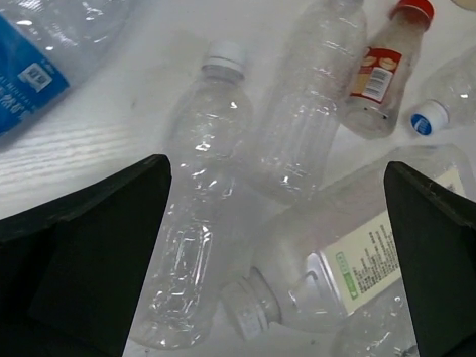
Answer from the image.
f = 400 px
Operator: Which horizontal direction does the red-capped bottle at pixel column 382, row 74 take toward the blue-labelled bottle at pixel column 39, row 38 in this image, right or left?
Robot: left
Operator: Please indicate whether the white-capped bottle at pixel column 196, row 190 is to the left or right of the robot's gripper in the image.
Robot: left
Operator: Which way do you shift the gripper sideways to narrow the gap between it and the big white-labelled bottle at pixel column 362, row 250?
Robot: right
